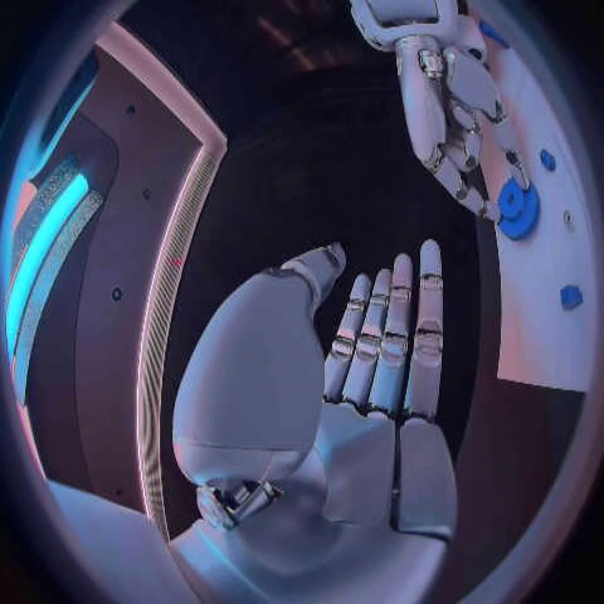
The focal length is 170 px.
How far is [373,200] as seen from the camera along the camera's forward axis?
1.980 feet

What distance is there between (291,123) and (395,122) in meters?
0.676

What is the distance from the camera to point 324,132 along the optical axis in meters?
0.788

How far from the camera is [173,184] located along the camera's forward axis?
3.059 feet

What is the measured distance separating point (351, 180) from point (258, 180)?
558mm

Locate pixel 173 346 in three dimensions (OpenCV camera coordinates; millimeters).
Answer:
(-877, 240, 911)

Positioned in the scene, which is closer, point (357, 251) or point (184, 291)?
point (357, 251)

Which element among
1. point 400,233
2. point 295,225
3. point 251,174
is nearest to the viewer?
point 400,233

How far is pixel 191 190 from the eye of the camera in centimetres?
103.9

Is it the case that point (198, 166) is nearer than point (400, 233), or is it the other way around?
point (400, 233)

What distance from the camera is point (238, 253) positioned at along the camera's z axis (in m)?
0.823

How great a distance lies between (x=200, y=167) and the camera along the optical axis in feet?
3.508

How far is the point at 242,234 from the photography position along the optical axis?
842mm

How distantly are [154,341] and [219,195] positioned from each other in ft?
3.063

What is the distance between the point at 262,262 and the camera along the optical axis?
0.748 meters

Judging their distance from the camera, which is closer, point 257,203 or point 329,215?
point 329,215

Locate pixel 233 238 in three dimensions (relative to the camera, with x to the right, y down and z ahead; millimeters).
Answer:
(-396, -276, 865)

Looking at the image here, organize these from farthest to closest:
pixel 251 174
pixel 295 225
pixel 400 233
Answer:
1. pixel 251 174
2. pixel 295 225
3. pixel 400 233

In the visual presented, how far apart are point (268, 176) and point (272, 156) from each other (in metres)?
0.149

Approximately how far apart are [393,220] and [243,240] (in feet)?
2.289

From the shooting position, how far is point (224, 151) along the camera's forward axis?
1191mm

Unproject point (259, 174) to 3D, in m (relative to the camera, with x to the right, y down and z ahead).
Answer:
(-0.278, -0.617, 0.907)

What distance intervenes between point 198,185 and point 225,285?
839 mm
